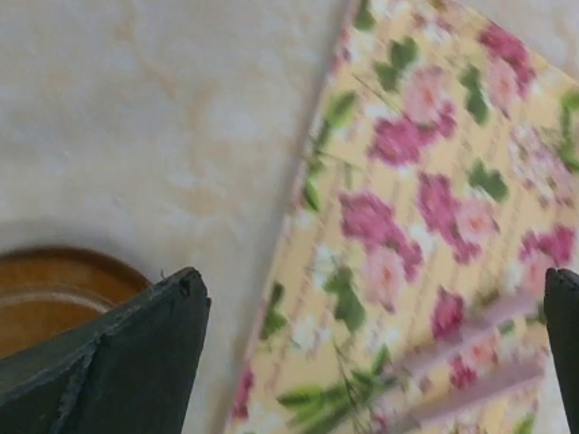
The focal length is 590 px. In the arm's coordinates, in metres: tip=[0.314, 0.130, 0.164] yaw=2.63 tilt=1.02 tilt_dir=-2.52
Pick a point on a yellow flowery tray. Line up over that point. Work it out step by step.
Yellow flowery tray: at (440, 153)
Going straight down, the gripper lands at: (188, 253)
Offset right in the picture ≈ 0.148 m
Offset up in the picture ≈ 0.055 m
Picture right, in the arm's axes = (cos(yaw), sin(yaw)) = (cos(2.63), sin(2.63)) = (-0.872, 0.490)
Picture up, in the arm's axes = (-sin(yaw), cos(yaw)) = (-0.490, -0.872)
Move = offset right · picture right + offset up · picture up = 0.148 · (-0.872, 0.490) + 0.055 · (-0.490, -0.872) = (-0.156, 0.025) m
New position = tip + move = (0.314, 0.130) + (-0.156, 0.025) = (0.158, 0.155) m
Length of the move = √((-0.156)² + 0.025²) = 0.158 m
Lined up to begin with (within 0.02 m)? 0.158 ≥ 0.02, so no
